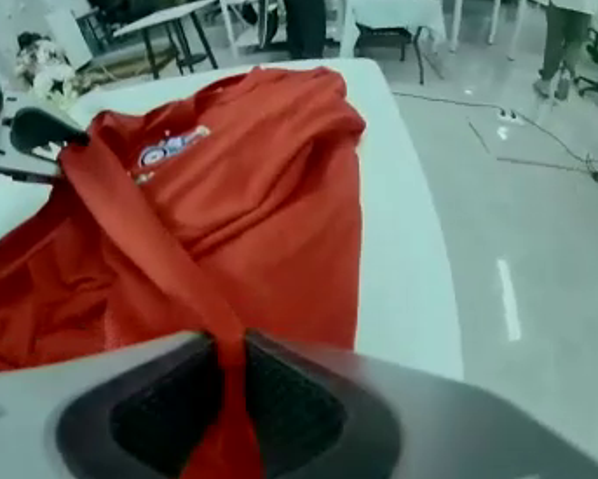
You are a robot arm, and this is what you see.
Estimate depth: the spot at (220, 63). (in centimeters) About 245.0 centimeters
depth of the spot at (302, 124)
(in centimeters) About 25.4 centimeters
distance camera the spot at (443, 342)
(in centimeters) About 17.5 centimeters
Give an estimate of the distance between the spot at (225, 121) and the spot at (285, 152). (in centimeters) About 11.6 centimeters
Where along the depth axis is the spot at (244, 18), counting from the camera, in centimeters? About 209.2 centimeters
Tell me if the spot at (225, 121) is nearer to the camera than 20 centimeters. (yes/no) No
